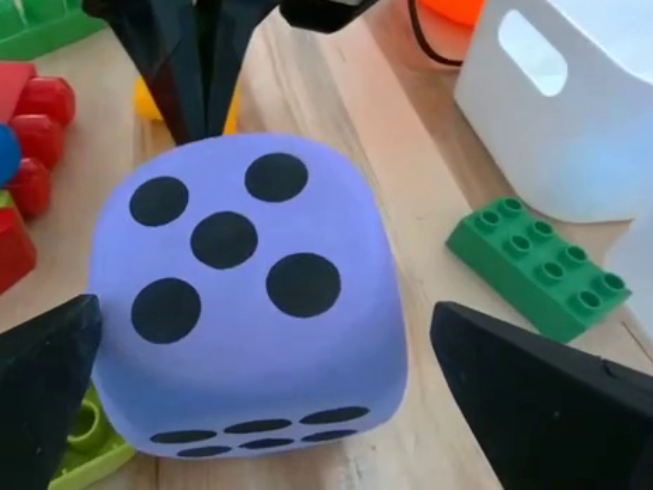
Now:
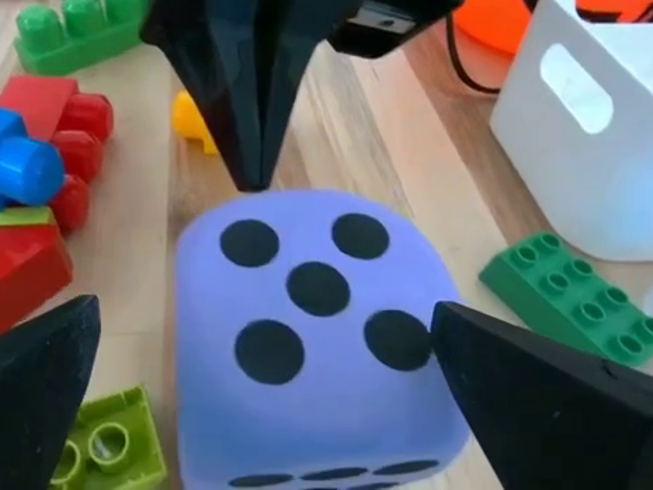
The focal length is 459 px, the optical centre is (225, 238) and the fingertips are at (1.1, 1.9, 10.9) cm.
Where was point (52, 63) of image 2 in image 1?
[10, 49]
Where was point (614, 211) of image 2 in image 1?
[572, 172]
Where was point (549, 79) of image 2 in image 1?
[507, 45]
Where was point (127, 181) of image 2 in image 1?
[91, 166]
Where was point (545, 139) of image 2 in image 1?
[506, 106]
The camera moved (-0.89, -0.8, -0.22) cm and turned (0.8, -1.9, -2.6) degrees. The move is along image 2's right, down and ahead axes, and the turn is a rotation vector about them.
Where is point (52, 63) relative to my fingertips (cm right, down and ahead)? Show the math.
Same point in image 1: (10, 49)
Lens distortion: small, but the point shifts too little to triangulate reliably
Depth ≈ 30.5 cm
Right of the camera = (x - centre x) × depth / focal length = (52 - 225) × 30.5 / 459 = -11.5 cm
Down from the camera = (y - centre y) × depth / focal length = (63 - 238) × 30.5 / 459 = -11.6 cm
From the fingertips = (right, down, depth) - fingertips = (-11.5, -11.6, 30.5) - (1.1, 1.9, 10.9) = (-12.6, -13.5, 19.6) cm
Between the fingers? no
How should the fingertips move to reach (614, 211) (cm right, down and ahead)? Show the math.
Same point in image 1: (572, 172)
Lens distortion: small
With the camera's turn undone = (572, 172) rotated by (-0.8, 1.9, 2.6) degrees = (599, 193)
Shift in y = 193 - 211 = -18 px
Pixels from centre = 193 - 238 = -45 px
Depth = (focal length × move down - pixels from centre × move ahead) / shift = (459 × (-0.8) - (-45) × (-0.22)) / (-18) = (-367.2 - 9.9) / (-18) = -377.1 / (-18) = 21.0 cm
Right of the camera ≈ 18.0 cm
Down from the camera ≈ -1.3 cm
From the fingertips = (right, down, depth) - fingertips = (18.0, -1.3, 21.0) - (1.1, 1.9, 10.9) = (16.9, -3.2, 10.1) cm
Between the fingers? no
